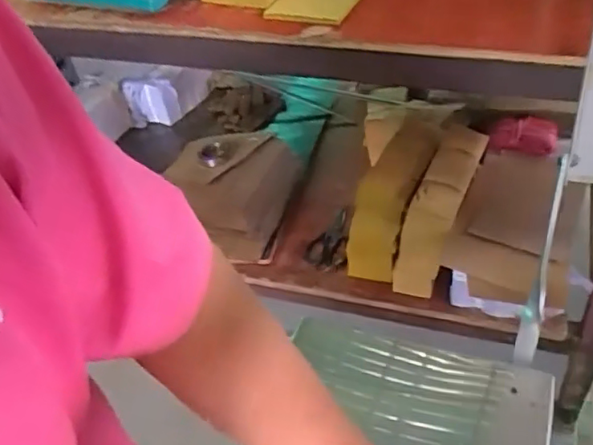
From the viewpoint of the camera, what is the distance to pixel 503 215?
1.01 meters

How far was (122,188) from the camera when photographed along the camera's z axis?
29.6 centimetres

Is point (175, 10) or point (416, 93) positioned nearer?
point (175, 10)

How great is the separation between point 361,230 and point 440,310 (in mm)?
208

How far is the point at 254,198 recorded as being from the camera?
1329 mm

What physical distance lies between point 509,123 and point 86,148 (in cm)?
101.9

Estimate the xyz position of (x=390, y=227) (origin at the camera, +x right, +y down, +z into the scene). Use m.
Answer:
(0.169, 0.009, 1.055)

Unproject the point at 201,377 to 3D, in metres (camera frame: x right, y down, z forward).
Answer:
(-0.056, 0.092, 0.357)

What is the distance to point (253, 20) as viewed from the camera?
840 millimetres

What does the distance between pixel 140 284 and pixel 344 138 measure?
3.996 ft

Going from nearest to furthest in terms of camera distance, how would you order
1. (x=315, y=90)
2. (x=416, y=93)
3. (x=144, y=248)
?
(x=144, y=248) → (x=416, y=93) → (x=315, y=90)

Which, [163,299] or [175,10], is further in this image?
[175,10]

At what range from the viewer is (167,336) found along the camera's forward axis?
13.08 inches

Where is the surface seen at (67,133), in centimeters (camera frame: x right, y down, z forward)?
(-10.2, -4.0, 27.3)

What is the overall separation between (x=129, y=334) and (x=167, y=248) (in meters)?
0.05

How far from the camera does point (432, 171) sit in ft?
3.33

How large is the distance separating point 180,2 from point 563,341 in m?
0.85

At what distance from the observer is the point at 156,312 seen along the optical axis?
0.32m

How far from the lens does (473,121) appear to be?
1196mm

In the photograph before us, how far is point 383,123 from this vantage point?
1.30 metres

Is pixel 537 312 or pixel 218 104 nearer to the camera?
pixel 537 312

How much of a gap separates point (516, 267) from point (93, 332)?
0.73 m

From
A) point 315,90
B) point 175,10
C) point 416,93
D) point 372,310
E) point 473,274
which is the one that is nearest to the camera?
point 175,10
